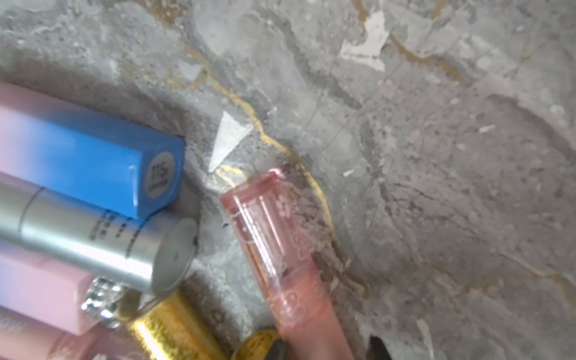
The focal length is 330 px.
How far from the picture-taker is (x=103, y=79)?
0.112m

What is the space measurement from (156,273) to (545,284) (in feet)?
0.359

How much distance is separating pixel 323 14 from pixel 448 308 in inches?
3.41

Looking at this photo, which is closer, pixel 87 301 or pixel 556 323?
pixel 556 323

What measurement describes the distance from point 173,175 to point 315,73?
52 millimetres

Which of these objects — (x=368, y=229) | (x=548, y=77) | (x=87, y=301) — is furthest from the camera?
(x=87, y=301)

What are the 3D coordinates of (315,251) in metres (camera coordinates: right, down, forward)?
(0.009, 0.021, 0.105)

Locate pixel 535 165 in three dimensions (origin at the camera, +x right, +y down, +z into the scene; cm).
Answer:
(6.4, -0.4, 7.9)

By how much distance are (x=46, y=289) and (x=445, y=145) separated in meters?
0.129

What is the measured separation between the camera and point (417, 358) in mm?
103

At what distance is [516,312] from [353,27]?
0.290 feet

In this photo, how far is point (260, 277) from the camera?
9.5cm

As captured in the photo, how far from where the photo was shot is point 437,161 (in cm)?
8.6

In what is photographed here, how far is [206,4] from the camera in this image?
3.76 inches

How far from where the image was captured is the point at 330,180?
9.7 centimetres

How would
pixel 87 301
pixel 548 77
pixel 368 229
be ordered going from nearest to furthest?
pixel 548 77
pixel 368 229
pixel 87 301

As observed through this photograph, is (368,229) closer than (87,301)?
Yes

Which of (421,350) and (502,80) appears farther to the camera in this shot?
(421,350)

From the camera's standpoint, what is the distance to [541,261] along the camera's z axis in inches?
3.32

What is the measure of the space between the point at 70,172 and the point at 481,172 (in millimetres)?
113

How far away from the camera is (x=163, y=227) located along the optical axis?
0.102 m

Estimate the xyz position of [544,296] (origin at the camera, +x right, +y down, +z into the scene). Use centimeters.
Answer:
(7.2, 3.1, 8.6)

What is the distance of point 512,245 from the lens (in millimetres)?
86
